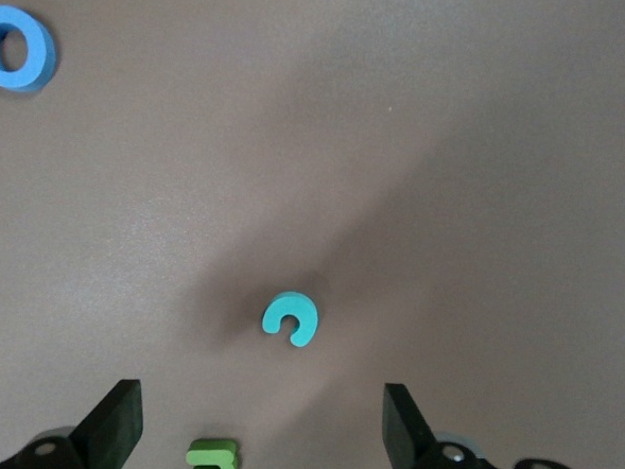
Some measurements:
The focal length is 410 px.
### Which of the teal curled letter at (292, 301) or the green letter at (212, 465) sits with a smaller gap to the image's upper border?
The teal curled letter.

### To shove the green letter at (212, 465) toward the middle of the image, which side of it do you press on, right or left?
Left.

